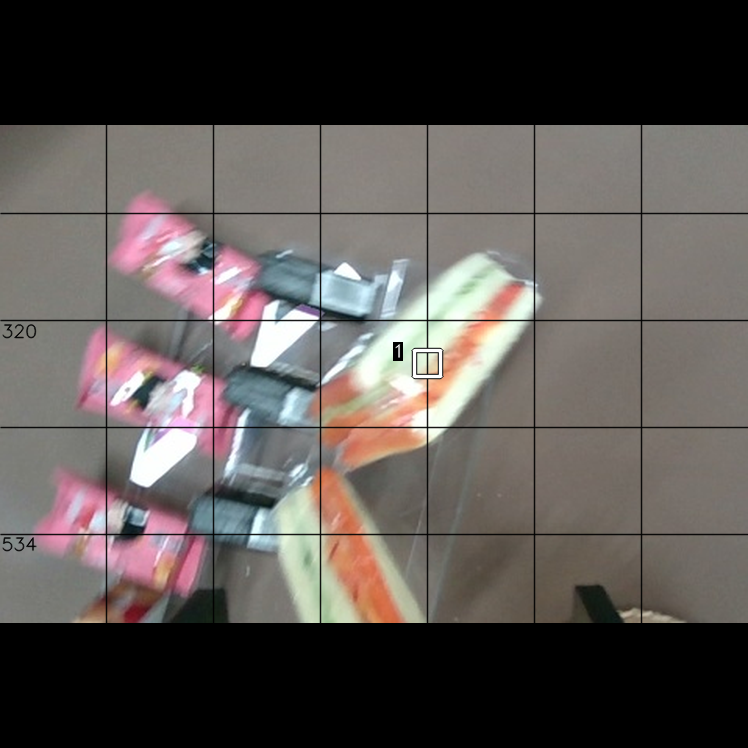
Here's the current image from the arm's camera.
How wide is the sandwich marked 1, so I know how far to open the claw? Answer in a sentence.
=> The real-world width of the sandwich marked 1 is close to 5.2 centimeters.
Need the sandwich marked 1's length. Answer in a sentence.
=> A ruler laid along the sandwich marked 1 would read about 15.1 centimeters.
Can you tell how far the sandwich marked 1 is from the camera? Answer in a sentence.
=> The sandwich marked 1 appears at a camera distance of 27.6 centimeters.
